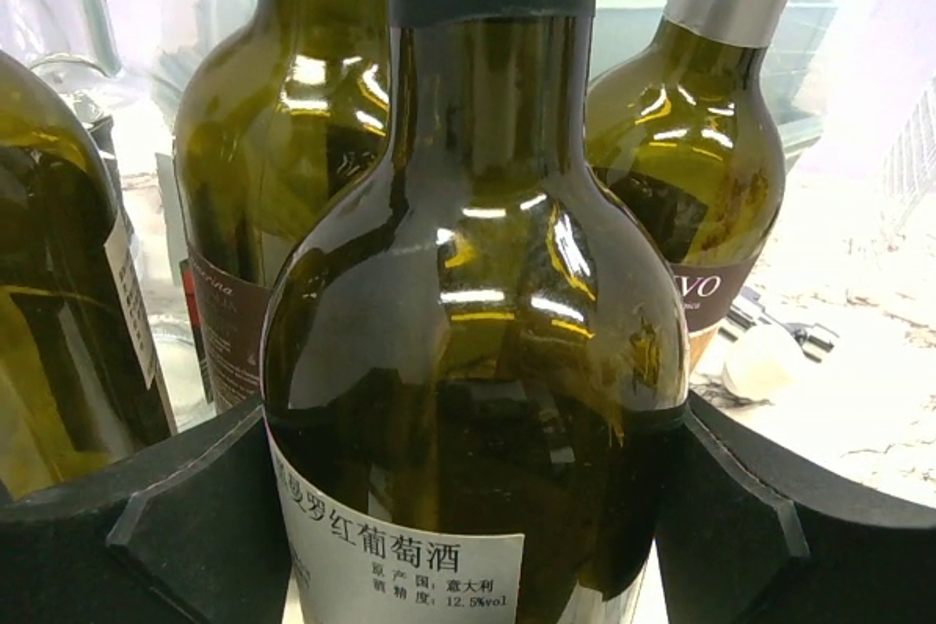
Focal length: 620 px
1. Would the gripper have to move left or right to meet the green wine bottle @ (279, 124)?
Left
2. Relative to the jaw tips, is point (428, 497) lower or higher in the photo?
Lower
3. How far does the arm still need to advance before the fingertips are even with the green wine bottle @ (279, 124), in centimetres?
Roughly 3.7 centimetres
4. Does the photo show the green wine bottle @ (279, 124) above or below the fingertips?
Above
